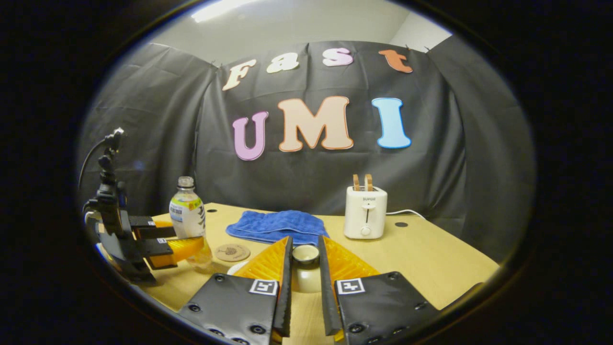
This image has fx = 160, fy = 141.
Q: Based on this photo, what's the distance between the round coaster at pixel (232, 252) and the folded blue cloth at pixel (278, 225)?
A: 17.9 cm
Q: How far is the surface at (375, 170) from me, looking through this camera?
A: 67.5 cm
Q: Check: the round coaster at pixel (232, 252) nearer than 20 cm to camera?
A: nope
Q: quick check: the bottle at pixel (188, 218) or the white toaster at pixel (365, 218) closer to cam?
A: the bottle
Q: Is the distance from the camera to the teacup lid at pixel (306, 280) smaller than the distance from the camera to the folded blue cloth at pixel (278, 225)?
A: yep
